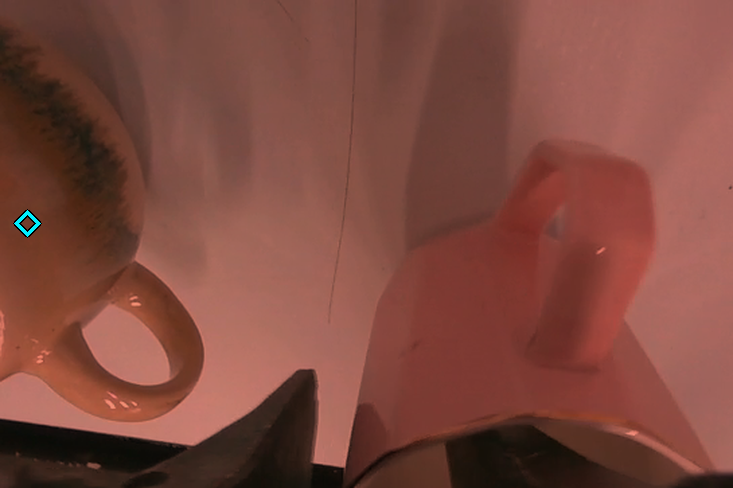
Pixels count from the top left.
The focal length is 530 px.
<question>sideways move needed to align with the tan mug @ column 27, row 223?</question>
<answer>Left: 7.9 centimeters</answer>
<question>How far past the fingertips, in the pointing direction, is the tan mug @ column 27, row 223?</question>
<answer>1.0 centimeters</answer>
